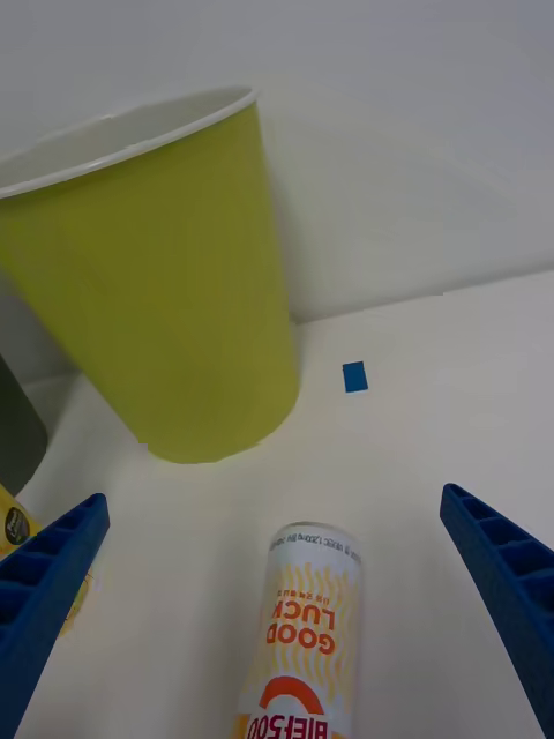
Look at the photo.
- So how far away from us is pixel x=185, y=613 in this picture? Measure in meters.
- approx. 0.271 m
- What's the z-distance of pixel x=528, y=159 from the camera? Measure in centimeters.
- approx. 39.0 cm
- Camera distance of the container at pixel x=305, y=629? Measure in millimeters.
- approx. 199 mm
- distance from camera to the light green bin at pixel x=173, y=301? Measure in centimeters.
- approx. 26.4 cm
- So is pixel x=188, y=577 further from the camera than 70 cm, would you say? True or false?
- false
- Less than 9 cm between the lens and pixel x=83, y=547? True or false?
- false
